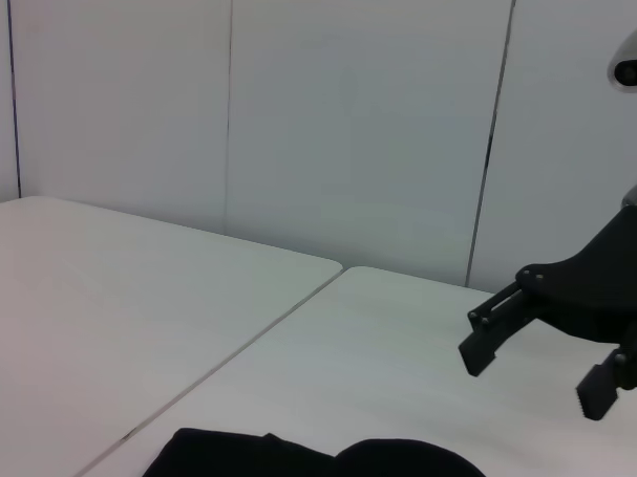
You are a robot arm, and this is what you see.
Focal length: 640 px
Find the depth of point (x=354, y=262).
about 92.7 cm
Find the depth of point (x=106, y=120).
about 101.0 cm
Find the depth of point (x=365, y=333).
about 69.2 cm
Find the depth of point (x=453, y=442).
about 51.8 cm
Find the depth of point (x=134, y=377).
about 56.8 cm
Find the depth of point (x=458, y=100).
about 81.6 cm
